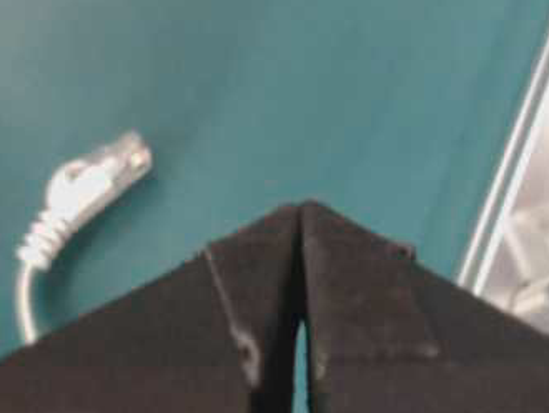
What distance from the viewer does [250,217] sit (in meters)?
0.270

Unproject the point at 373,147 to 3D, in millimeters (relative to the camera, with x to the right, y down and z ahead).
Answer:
(26, -15, 279)

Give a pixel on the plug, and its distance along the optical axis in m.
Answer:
(93,180), 0.258 m

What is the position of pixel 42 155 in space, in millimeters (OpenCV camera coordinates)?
(-57, -13, 270)

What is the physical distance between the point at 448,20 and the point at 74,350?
8.68 inches

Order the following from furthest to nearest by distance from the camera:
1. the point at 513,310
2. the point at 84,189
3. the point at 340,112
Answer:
the point at 340,112 → the point at 84,189 → the point at 513,310

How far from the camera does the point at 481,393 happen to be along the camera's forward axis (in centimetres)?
8.3

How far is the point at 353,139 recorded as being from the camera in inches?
11.01

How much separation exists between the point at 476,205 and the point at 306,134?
0.047 m

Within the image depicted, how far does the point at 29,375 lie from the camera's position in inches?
3.38

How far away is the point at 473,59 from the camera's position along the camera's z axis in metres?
0.289

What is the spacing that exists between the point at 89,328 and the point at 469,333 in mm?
34

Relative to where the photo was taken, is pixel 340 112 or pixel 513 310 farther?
pixel 340 112

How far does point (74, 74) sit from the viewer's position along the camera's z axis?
10.90 inches

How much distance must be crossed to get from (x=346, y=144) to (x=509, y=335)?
187 mm

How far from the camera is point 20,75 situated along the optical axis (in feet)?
0.904

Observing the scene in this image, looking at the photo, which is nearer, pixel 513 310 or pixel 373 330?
pixel 373 330

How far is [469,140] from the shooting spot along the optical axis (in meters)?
0.282
